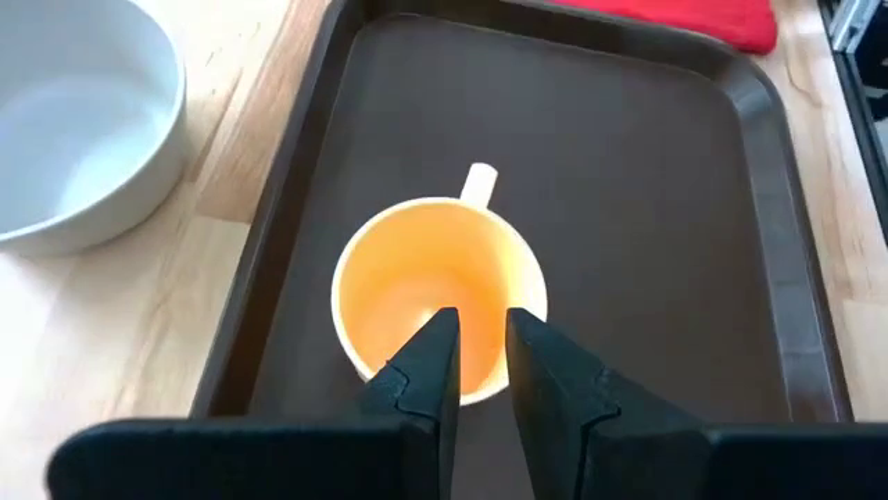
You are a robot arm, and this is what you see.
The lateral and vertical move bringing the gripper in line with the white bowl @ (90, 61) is nine inches to the left and three inches up.
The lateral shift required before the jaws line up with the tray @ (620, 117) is five inches to the right.
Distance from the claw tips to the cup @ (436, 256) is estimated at five inches.
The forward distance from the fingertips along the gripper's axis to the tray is eleven inches.
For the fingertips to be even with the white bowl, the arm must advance eight inches.
